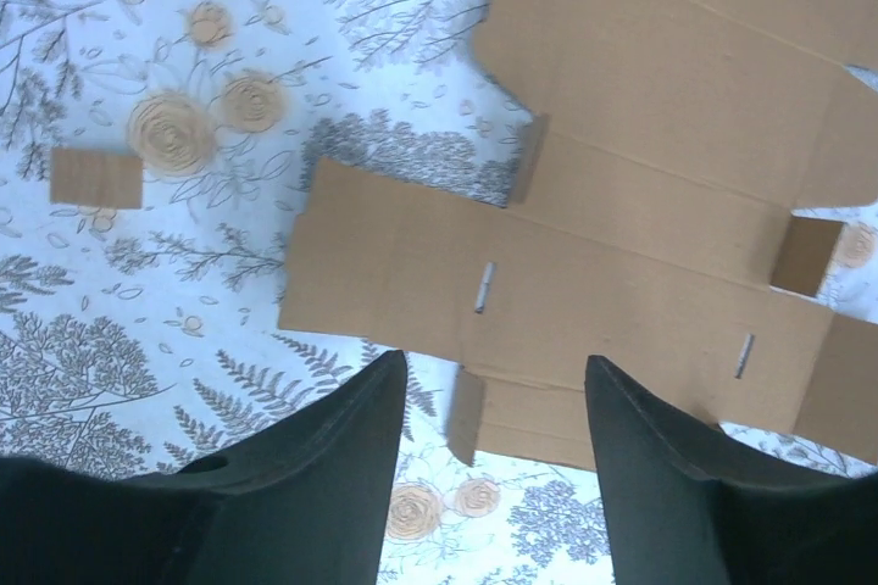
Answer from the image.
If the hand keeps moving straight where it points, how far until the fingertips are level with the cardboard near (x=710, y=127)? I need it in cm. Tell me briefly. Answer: Estimated 19.2 centimeters.
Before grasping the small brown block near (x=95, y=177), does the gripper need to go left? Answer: yes
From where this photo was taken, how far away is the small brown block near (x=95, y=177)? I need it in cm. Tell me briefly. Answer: Close to 22.6 centimeters.
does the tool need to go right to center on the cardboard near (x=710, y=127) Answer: yes
